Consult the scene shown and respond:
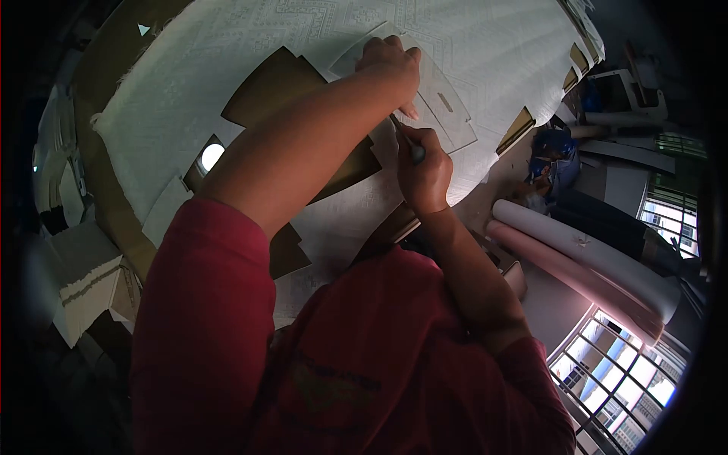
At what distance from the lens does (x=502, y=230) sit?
128.4 cm

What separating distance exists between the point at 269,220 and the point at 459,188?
0.360 meters

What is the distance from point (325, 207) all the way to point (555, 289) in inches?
64.82

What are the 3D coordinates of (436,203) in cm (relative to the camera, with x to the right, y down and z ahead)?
(10.9, -2.6, 32.1)

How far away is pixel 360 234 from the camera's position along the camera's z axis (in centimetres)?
38.3

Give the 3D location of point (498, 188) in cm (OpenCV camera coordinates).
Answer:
(98.9, -23.6, 144.4)

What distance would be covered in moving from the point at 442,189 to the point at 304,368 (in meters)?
0.279

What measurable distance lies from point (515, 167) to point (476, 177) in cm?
147.3

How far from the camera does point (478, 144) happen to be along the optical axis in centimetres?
38.4

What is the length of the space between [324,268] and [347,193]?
0.127m

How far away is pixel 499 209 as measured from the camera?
4.531 ft

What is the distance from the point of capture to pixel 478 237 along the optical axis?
134.0 cm

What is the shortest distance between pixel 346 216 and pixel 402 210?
0.419ft

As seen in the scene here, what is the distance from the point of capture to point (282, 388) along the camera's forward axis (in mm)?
126

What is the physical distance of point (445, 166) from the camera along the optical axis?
29.0 centimetres

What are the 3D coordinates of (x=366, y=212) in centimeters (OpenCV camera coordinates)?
(1.0, -1.5, 38.3)

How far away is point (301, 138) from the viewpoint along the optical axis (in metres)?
0.147

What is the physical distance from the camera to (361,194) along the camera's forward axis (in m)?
0.378
